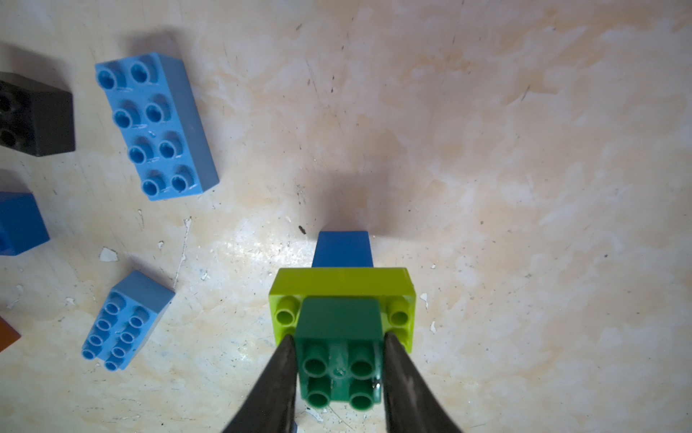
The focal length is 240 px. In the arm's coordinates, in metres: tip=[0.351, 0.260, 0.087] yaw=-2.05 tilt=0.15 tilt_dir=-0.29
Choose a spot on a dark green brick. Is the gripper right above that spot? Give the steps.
Dark green brick: pixel (339, 371)
Spot straight below the gripper: (339, 348)
Error right in the picture ≈ 0.000 m
Error up in the picture ≈ 0.003 m
Picture right, in the arm's axes = (cos(yaw), sin(yaw)) = (cos(-2.05), sin(-2.05)) = (-0.461, -0.887)
Picture up, in the arm's axes = (-sin(yaw), cos(yaw)) = (0.887, -0.461)
Move = error right * picture right + error up * picture up = 0.000 * (-0.461, -0.887) + 0.003 * (0.887, -0.461) = (0.003, -0.001) m
Target = tip + move = (0.351, 0.260) + (0.003, -0.001) = (0.354, 0.259) m
Distance to move = sqrt(0.003^2 + (-0.001)^2) = 0.003 m
Lined up (within 0.02 m)? 0.003 < 0.02, so yes
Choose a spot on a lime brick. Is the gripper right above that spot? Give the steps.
Lime brick: pixel (337, 281)
Spot straight below the gripper: (339, 348)
Error right in the picture ≈ -0.001 m
Error up in the picture ≈ 0.022 m
Picture right, in the arm's axes = (cos(yaw), sin(yaw)) = (cos(-2.05), sin(-2.05)) = (-0.461, -0.887)
Picture up, in the arm's axes = (-sin(yaw), cos(yaw)) = (0.887, -0.461)
Move = error right * picture right + error up * picture up = -0.001 * (-0.461, -0.887) + 0.022 * (0.887, -0.461) = (0.020, -0.009) m
Target = tip + move = (0.351, 0.260) + (0.020, -0.009) = (0.371, 0.251) m
Distance to move = sqrt(0.020^2 + (-0.009)^2) = 0.022 m
Lined up (within 0.02 m)? 0.022 >= 0.02, so no
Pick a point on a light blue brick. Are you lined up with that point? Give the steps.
Light blue brick: pixel (157, 123)
Spot straight below the gripper: (339, 348)
Error right in the picture ≈ -0.090 m
Error up in the picture ≈ 0.077 m
Picture right, in the arm's axes = (cos(yaw), sin(yaw)) = (cos(-2.05), sin(-2.05)) = (-0.461, -0.887)
Picture up, in the arm's axes = (-sin(yaw), cos(yaw)) = (0.887, -0.461)
Move = error right * picture right + error up * picture up = -0.090 * (-0.461, -0.887) + 0.077 * (0.887, -0.461) = (0.110, 0.044) m
Target = tip + move = (0.351, 0.260) + (0.110, 0.044) = (0.461, 0.304) m
Distance to move = sqrt(0.110^2 + 0.044^2) = 0.118 m
Lined up (within 0.02 m)? 0.118 >= 0.02, so no
